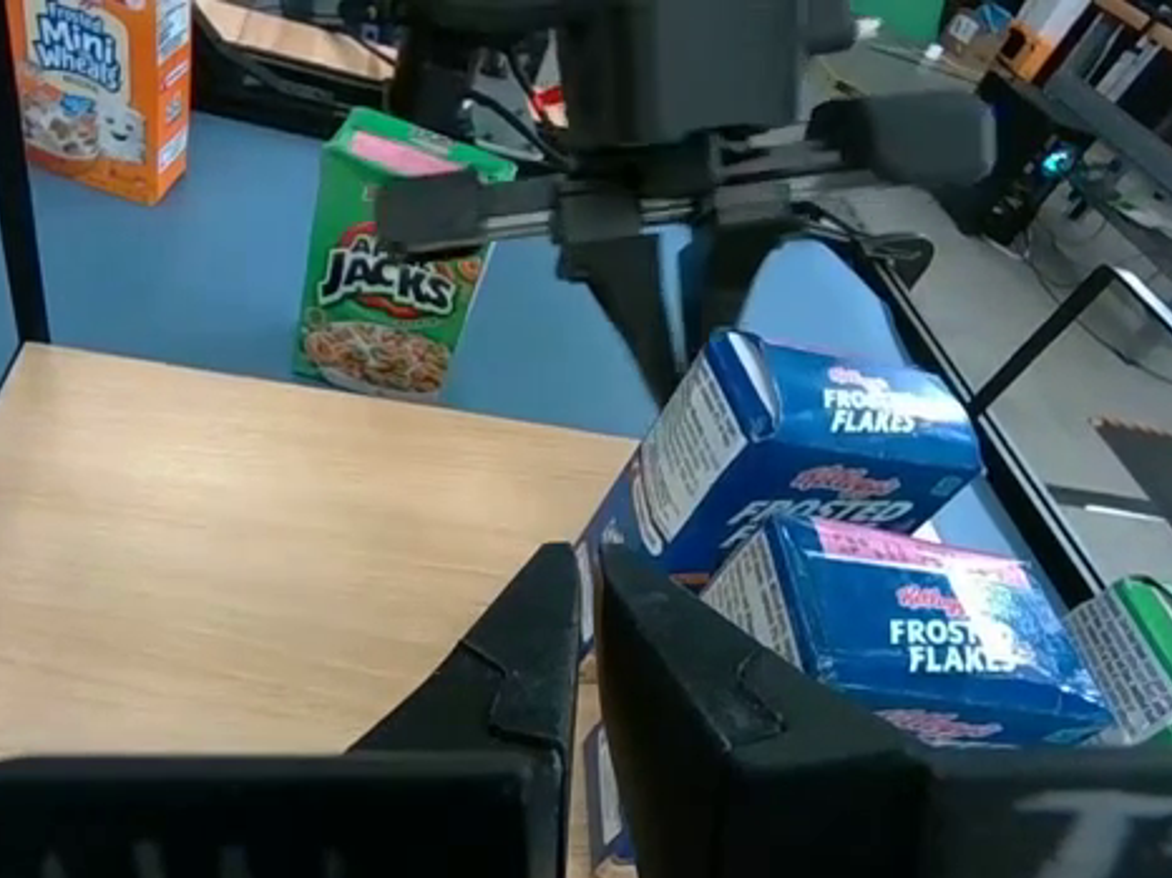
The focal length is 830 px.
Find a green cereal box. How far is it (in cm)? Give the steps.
Position in the image: (386, 310)
Edge pixels: (313, 234), (476, 286)
Span in pixels = sqrt((476 - 313)^2 + (286 - 234)^2) = 171 px
Real span ≈ 7.2 cm
Depth = focal length * real span / span in pixels = 830 * 7.2 / 171 = 34.9 cm
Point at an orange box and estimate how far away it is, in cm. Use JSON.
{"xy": [101, 49], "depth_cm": 39.3}
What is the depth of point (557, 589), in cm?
9.0
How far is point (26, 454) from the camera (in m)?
0.270
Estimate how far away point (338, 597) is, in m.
0.269
